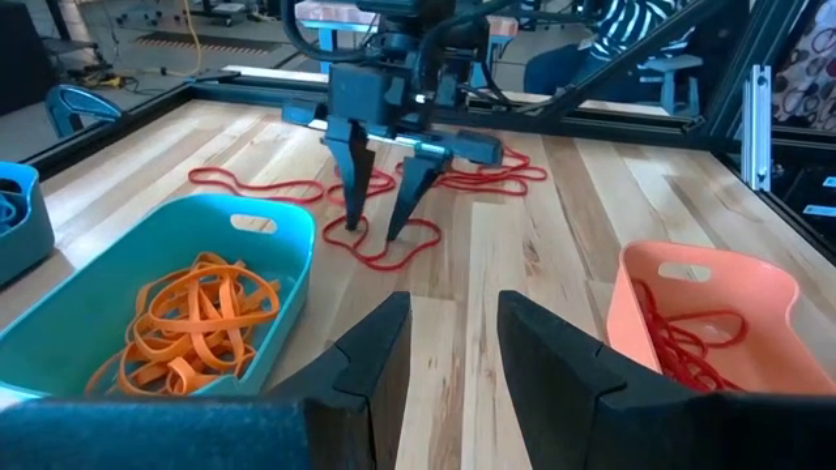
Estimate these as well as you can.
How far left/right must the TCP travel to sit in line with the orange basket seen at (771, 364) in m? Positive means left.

-0.196

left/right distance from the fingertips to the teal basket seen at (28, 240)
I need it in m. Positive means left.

0.280

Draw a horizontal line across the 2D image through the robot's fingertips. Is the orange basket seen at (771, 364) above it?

no

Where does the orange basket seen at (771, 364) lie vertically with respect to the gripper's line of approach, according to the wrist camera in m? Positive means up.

-0.099

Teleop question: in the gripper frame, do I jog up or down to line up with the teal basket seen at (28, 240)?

down

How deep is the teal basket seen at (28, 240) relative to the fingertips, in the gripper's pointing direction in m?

0.172

